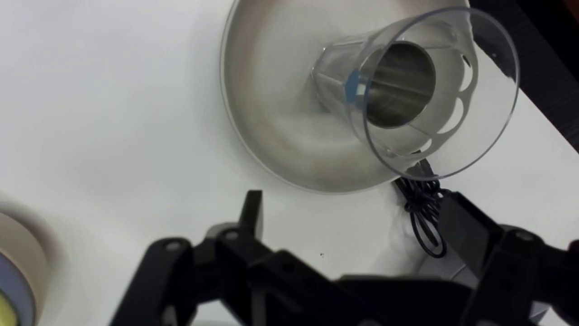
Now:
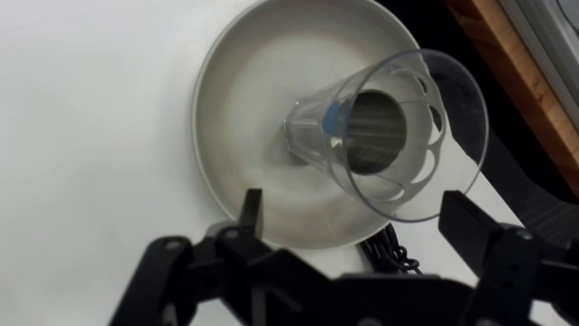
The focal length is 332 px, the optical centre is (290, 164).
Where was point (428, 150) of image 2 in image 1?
[457, 98]
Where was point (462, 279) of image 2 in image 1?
[497, 204]
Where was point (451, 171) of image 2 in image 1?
[482, 120]
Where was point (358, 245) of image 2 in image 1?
[392, 182]
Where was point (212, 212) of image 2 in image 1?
[251, 161]
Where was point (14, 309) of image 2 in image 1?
[105, 248]
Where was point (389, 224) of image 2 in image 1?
[421, 162]
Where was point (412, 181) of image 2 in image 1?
[439, 131]
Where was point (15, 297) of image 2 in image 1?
[104, 240]
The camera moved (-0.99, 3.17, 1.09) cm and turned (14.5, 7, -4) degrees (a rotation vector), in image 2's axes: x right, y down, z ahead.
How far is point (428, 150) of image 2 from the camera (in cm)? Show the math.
In image 1: (457, 98)
Lens distortion: small
With the camera's turn undone = (457, 98) rotated by (-14.5, -7, 4) degrees = (408, 194)
Disparity in y = 194 - 150 = 44 px
Pixels from centre = 194 - 164 = 30 px
Depth = (focal length * move down - pixels from centre * move ahead) / disparity = (332 * 3.17 - 30 * 1.09) / 44 = (1052.44 - 32.7) / 44 = 1019.74 / 44 = 23.2 cm
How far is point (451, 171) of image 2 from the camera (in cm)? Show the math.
In image 1: (482, 120)
Lens distortion: small
With the camera's turn undone = (482, 120) rotated by (-14.5, -7, 4) degrees = (431, 216)
Disparity in y = 216 - 171 = 45 px
Pixels from centre = 216 - 164 = 52 px
Depth = (focal length * move down - pixels from centre * move ahead) / disparity = (332 * 3.17 - 52 * 1.09) / 45 = (1052.44 - 56.68) / 45 = 995.76 / 45 = 22.1 cm
